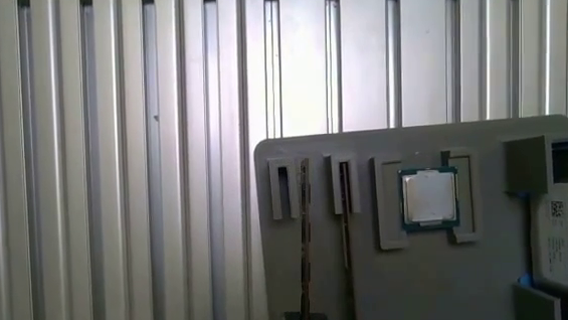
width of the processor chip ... 3.6 centimeters
